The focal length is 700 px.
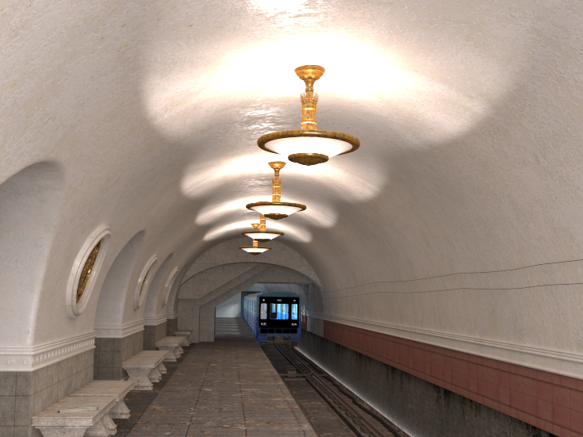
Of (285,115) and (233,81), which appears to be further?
(285,115)

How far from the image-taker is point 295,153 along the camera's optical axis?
6.78 m

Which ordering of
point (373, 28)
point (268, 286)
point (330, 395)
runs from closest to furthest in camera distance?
point (373, 28)
point (330, 395)
point (268, 286)

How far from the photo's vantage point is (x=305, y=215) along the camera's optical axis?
17.4 m

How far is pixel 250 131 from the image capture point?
9375 mm

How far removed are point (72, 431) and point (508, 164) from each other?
525cm

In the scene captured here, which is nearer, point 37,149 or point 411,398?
point 37,149

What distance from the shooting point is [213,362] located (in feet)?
61.6

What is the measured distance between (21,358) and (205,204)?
7714 mm

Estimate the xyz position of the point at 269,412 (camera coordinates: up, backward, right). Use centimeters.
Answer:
(-297, -1065, -34)

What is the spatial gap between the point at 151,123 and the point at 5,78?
298cm

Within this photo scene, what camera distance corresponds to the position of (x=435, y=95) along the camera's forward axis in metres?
6.95

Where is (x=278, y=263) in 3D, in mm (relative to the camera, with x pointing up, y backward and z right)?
(-1678, -26020, -469)

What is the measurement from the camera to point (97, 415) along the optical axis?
7.48 meters

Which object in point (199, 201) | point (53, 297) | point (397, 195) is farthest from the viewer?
point (199, 201)

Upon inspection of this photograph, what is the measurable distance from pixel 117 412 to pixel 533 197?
6444 millimetres

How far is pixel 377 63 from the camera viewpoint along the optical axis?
665cm

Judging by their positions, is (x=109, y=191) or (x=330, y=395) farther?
(x=330, y=395)

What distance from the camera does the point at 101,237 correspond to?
28.4ft

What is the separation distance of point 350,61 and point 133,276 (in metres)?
8.00

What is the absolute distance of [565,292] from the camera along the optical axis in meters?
7.34

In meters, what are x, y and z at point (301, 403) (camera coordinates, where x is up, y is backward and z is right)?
(-5.13, -19.33, 0.29)

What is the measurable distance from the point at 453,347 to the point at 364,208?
3.29 meters
